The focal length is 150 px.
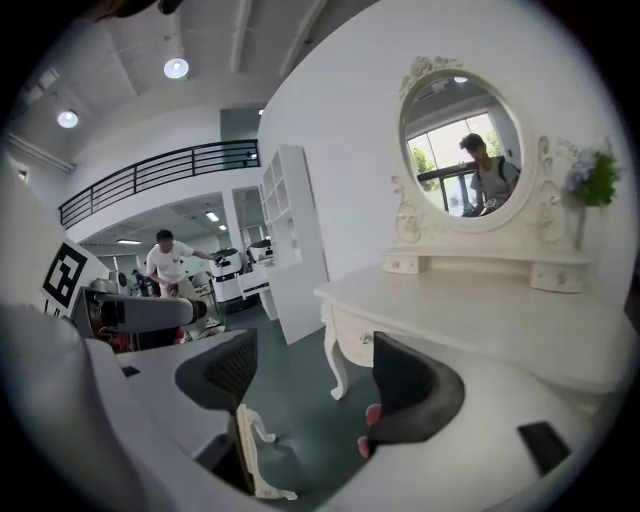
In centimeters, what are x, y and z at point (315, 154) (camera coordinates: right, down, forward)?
(-0.5, -88.9, 115.5)

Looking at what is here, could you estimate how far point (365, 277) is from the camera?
2.029ft

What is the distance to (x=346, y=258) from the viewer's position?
116.3cm

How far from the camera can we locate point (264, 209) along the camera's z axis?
202.1cm

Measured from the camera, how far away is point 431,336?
235 millimetres

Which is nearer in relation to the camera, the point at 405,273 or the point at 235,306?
the point at 405,273

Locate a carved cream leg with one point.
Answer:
(252,455)

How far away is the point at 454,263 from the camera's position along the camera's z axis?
1.444 feet

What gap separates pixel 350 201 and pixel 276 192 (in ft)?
2.94

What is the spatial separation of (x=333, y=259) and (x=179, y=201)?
3360 millimetres

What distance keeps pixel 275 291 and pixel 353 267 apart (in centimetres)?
67.9

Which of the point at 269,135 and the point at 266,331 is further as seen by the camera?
the point at 269,135

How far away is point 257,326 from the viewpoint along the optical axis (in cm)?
176.4

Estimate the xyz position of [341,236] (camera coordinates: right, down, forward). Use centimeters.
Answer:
(19.7, -16.2, 115.2)

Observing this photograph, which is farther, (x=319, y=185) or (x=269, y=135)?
(x=269, y=135)

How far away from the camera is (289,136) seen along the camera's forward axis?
150.1 cm

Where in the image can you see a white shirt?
[165,262]

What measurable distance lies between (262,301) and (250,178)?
266.6 cm

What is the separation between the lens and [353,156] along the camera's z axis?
2.599 feet
